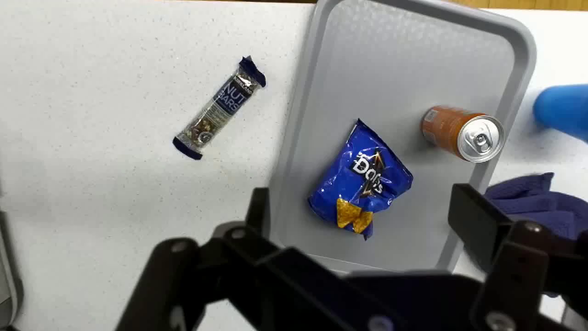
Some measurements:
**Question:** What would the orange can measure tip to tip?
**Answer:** 107 mm

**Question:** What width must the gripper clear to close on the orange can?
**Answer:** 53 mm

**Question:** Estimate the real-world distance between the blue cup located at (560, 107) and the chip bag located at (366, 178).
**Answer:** 261 mm

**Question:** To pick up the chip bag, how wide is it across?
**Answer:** 97 mm

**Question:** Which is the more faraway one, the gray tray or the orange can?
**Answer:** the gray tray

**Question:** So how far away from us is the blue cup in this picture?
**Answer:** 428 mm

